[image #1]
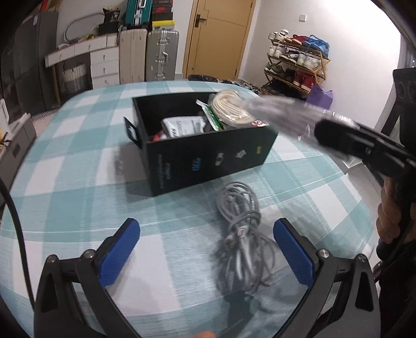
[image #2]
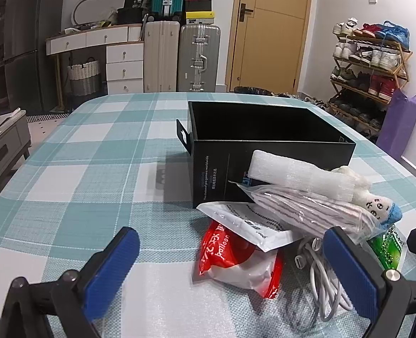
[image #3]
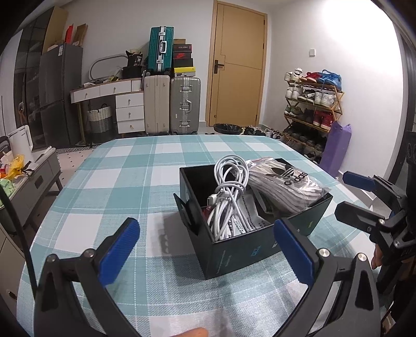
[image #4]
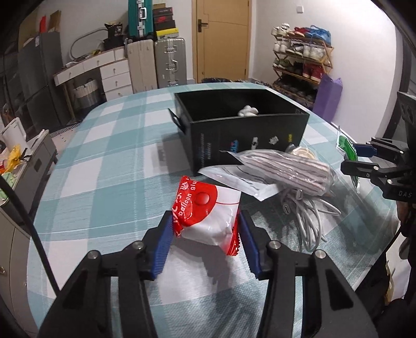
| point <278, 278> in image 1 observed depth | 12.5 cm |
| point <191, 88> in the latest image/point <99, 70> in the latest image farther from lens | point <99, 70> in the latest image |
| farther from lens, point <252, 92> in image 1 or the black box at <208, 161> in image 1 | point <252, 92> in image 1 |
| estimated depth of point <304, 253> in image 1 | 6.5 cm |
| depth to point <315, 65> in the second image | 210.6 cm |
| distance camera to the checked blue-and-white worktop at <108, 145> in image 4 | 25.4 cm |
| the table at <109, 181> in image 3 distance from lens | 28.1 cm |
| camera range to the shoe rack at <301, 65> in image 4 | 113.7 cm |
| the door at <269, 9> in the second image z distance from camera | 188.3 cm |
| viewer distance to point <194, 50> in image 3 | 174.1 cm |
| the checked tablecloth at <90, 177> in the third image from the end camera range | 24.5 cm |
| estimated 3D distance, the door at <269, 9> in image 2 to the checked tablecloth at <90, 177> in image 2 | 253.5 cm |
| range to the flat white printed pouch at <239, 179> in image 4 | 14.2 cm |
